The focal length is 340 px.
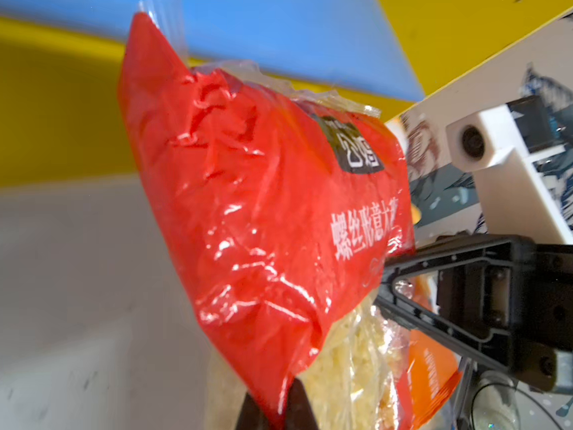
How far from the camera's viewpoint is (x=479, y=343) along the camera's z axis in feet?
0.603

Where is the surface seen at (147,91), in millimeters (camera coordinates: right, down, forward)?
(-35, -29, 83)

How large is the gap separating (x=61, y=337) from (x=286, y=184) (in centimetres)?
17.2

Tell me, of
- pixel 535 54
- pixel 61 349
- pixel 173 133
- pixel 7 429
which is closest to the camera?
pixel 173 133

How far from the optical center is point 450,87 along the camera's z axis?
0.624 meters

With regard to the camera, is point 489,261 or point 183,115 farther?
point 489,261

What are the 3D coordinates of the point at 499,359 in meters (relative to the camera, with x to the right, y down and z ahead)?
(0.110, 0.069, 0.183)

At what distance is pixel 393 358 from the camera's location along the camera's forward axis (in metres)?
0.174

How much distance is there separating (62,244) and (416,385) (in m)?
0.319

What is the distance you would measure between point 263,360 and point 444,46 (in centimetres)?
46.5

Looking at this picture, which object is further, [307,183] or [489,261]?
[489,261]

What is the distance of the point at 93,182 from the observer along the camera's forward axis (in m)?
0.230

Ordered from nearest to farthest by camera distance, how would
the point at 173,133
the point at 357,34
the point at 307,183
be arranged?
1. the point at 173,133
2. the point at 307,183
3. the point at 357,34

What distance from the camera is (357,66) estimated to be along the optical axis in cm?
28.6

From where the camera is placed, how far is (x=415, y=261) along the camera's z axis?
190 mm

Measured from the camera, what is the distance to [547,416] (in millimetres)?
648

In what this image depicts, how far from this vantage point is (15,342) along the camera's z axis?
0.173 metres

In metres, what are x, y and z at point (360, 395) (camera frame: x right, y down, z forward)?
(0.029, 0.067, 0.139)

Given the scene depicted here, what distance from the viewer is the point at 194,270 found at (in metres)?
0.079

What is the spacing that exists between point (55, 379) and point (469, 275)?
0.235 metres

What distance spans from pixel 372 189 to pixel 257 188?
69 mm

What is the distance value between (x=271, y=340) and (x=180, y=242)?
3.1 centimetres

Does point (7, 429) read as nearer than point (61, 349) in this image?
Yes
